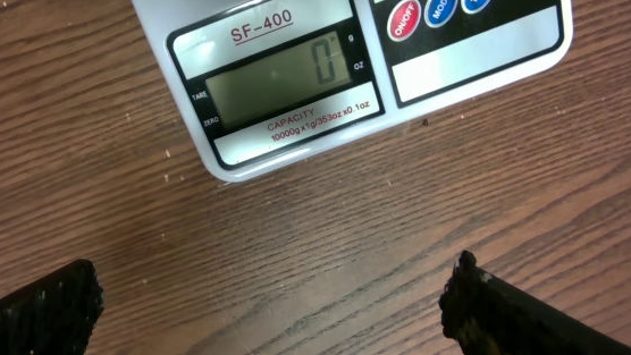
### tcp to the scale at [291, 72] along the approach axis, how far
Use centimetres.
6.6

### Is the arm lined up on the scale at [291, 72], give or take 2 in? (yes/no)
Yes

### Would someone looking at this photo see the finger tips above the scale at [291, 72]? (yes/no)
No

